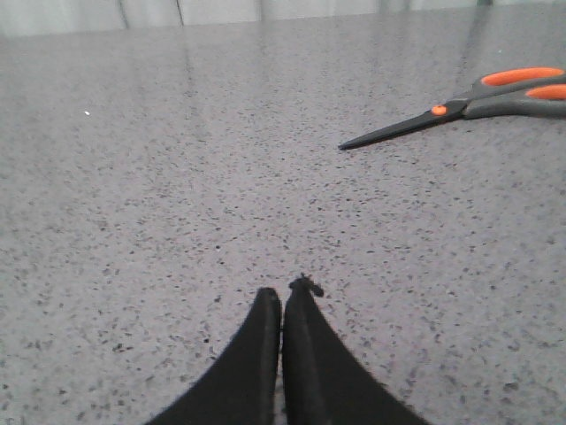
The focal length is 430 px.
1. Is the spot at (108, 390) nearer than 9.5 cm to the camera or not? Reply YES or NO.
NO
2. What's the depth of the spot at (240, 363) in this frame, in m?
approximately 0.077 m
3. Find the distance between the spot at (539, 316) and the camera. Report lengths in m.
approximately 0.165 m
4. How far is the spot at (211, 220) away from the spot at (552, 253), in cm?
approximately 15.8 cm
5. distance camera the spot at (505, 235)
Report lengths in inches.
approximately 8.0 in
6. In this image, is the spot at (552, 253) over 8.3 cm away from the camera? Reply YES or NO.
YES
